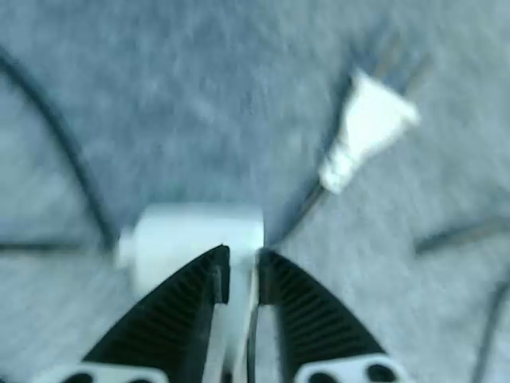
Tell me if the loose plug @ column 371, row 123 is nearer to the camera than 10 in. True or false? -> True.
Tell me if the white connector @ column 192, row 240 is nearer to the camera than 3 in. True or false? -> False.
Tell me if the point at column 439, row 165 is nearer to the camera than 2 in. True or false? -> False.
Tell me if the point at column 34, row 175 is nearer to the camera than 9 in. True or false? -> True.
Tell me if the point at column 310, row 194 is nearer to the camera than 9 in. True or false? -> True.
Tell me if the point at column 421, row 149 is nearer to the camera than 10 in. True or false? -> True.
